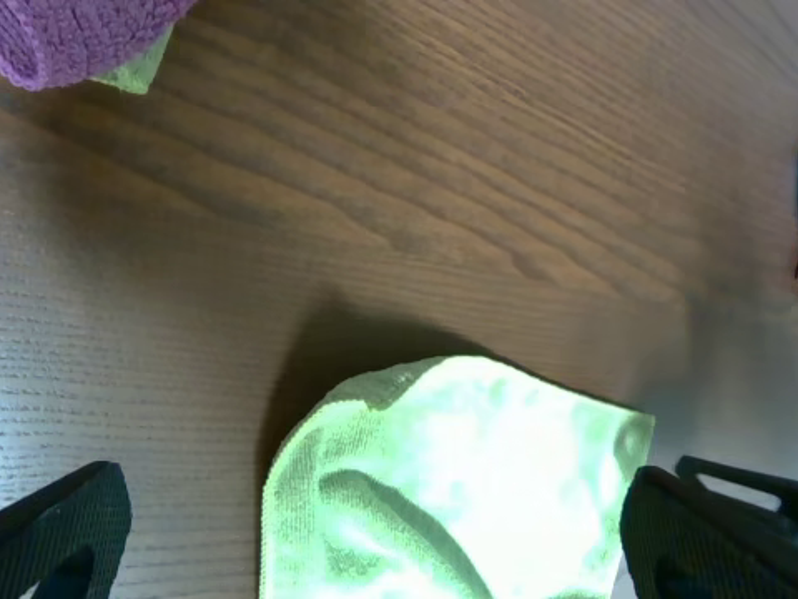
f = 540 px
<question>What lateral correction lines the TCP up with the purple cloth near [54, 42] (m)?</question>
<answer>From here, 0.072 meters to the left.</answer>
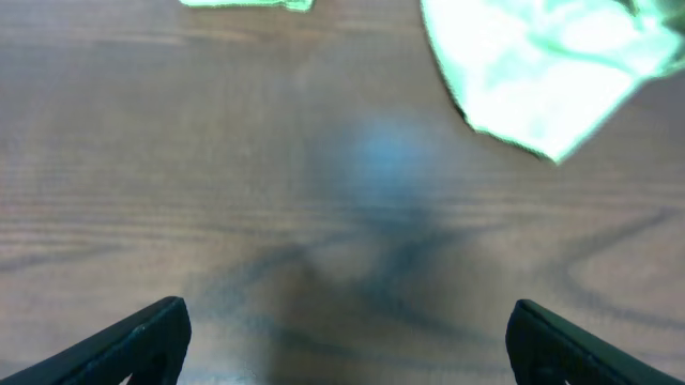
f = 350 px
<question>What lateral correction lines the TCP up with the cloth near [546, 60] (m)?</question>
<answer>From here, 0.170 meters to the right.</answer>
